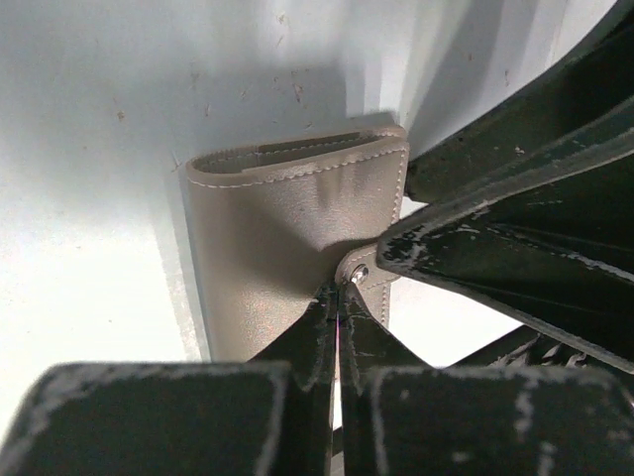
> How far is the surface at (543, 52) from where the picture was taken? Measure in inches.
Around 7.1 inches.
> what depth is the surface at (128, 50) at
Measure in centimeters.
Approximately 10.6 centimeters.
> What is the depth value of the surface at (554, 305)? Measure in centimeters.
Maybe 11.6 centimeters.
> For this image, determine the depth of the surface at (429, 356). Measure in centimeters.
It's roughly 25.5 centimeters from the lens.
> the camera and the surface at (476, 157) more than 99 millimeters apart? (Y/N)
Y
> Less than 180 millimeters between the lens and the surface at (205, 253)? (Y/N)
Y
